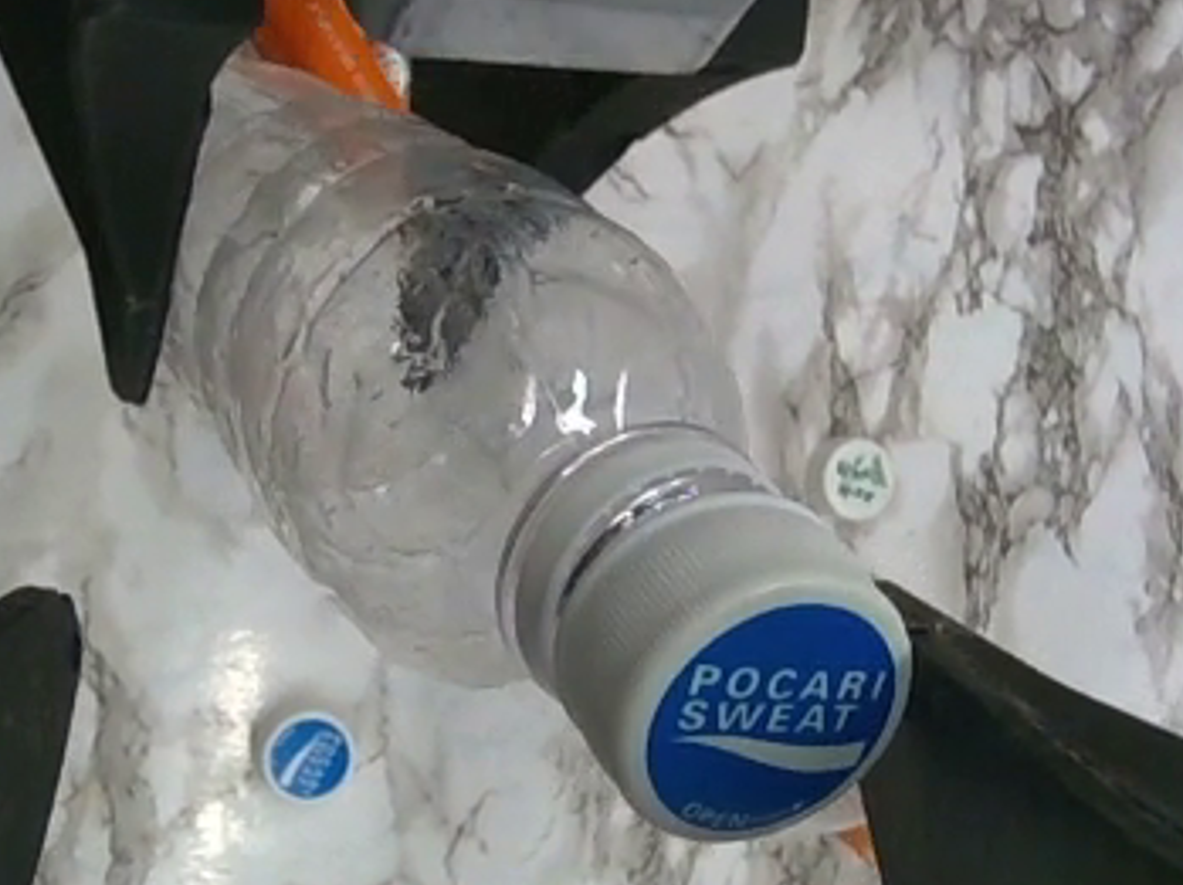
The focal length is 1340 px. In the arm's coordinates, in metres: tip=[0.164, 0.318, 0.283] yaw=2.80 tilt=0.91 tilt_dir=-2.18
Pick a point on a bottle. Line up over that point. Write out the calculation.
Bottle: pixel (476, 401)
Going straight down, the gripper lands at: (449, 617)
Error right in the picture ≈ 0.005 m
Error up in the picture ≈ 0.024 m
Picture right, in the arm's axes = (cos(yaw), sin(yaw)) = (cos(2.80), sin(2.80)) = (-0.942, 0.335)
Picture up, in the arm's axes = (-sin(yaw), cos(yaw)) = (-0.335, -0.942)
Move = error right × picture right + error up × picture up = 0.005 × (-0.942, 0.335) + 0.024 × (-0.335, -0.942) = (-0.013, -0.021) m
New position = tip + move = (0.164, 0.318) + (-0.013, -0.021) = (0.151, 0.297) m
Distance to move = √((-0.013)² + (-0.021)²) = 0.025 m
Lined up to begin with (within 0.02 m)? 0.025 ≥ 0.02, so no
